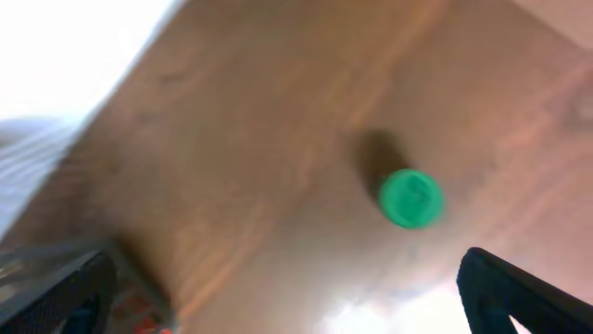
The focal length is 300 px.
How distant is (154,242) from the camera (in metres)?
0.48

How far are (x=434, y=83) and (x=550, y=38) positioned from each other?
0.15 meters

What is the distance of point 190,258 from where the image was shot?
1.537 feet

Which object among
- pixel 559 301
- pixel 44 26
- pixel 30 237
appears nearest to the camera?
pixel 559 301

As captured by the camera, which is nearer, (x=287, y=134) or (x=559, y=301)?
(x=559, y=301)

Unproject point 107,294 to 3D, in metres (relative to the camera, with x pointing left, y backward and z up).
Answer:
(0.057, -0.090, -0.039)

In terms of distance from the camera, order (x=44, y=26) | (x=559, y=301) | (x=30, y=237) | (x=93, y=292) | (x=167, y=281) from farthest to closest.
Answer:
(x=30, y=237), (x=167, y=281), (x=44, y=26), (x=93, y=292), (x=559, y=301)

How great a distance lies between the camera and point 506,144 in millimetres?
389

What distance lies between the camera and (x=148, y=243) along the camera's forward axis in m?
0.48

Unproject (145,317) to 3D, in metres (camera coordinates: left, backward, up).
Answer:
(0.204, -0.409, -0.209)

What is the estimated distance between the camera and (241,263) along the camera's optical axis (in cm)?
45.2

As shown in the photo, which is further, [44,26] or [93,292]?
[44,26]

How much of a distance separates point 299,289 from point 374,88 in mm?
306

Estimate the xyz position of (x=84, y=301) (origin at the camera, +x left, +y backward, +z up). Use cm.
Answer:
(5.6, -7.9, -3.6)

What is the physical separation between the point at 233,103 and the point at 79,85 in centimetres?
23.4

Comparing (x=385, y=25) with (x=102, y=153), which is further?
(x=102, y=153)

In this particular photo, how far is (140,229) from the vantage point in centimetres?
48.7

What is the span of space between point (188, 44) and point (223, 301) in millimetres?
406

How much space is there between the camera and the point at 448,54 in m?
0.41

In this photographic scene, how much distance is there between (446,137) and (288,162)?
8.62 inches

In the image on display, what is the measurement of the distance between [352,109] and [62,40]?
39.4 centimetres

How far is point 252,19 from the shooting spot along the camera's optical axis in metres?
0.46

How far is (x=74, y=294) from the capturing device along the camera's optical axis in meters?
0.07
